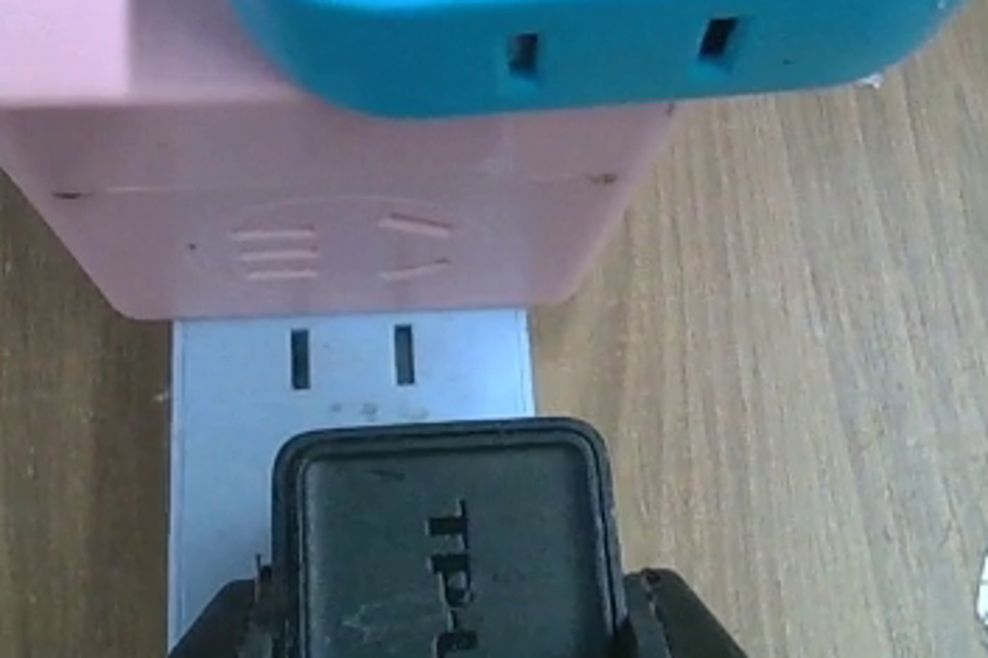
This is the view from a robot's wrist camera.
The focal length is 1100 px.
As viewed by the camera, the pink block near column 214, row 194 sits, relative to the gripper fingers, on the left.
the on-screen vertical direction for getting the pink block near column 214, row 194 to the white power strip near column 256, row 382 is down
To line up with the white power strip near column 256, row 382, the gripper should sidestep left.
